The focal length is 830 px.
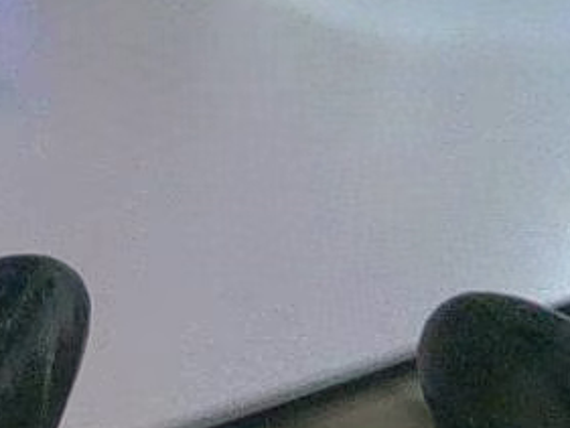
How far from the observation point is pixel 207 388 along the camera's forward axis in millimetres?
242

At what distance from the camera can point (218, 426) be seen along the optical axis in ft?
0.759

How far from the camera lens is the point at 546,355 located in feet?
0.269

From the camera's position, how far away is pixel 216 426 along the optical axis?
0.758 feet

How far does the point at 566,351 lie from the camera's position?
0.082 meters
